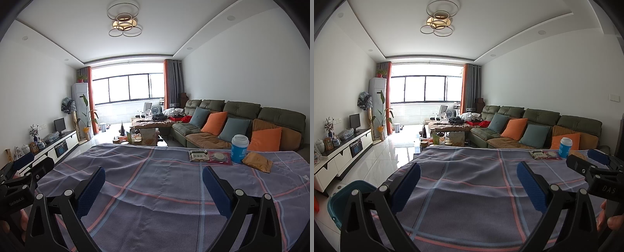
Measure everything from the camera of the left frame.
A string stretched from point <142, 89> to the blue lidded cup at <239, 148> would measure 4.56 m.
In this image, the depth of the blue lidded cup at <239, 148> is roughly 0.28 m.
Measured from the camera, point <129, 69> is 4.12 m away.
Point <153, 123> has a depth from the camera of 2.52 m.
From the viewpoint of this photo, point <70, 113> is 2.69 m away.
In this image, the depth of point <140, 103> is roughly 4.63 m.
